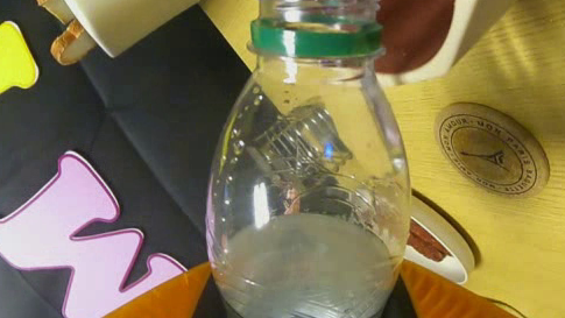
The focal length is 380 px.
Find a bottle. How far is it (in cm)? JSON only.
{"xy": [308, 189], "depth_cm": 9.1}
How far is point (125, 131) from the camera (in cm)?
63.0
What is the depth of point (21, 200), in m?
0.565
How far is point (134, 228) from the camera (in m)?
0.613
